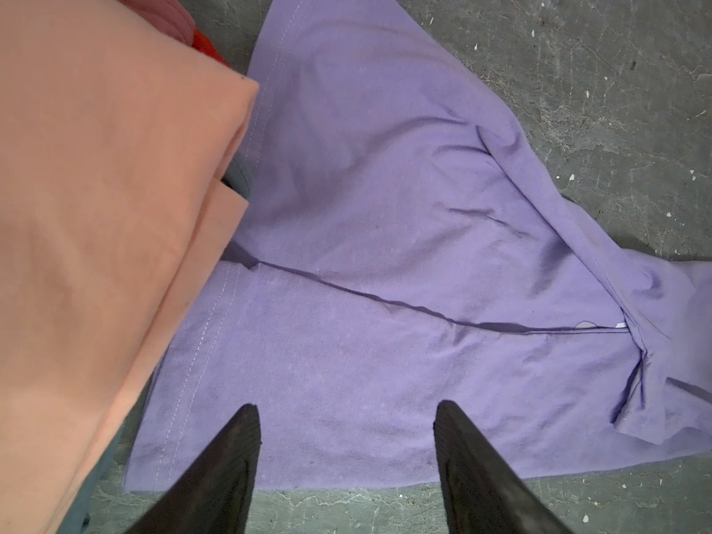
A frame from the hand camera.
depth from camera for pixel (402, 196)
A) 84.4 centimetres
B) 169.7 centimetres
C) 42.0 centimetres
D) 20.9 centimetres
D)
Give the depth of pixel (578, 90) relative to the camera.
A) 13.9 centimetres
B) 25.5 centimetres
B)
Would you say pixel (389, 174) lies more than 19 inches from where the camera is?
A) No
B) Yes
A)
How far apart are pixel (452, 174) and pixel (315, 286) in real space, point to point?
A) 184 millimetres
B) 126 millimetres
B)
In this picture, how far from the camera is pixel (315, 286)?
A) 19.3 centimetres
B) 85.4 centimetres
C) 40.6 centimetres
A)
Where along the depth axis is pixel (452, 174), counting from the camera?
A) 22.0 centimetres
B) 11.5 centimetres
A)
